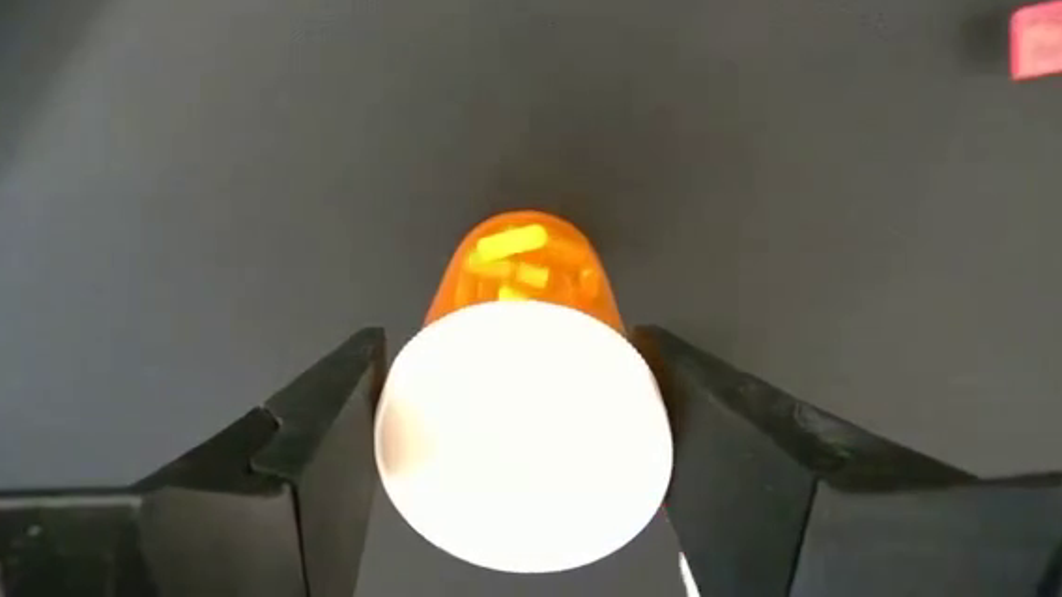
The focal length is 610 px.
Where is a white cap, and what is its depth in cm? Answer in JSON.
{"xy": [526, 438], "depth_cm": 8.7}
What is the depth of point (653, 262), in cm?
15.9
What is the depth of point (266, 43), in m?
0.15
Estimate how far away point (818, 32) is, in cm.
13.5
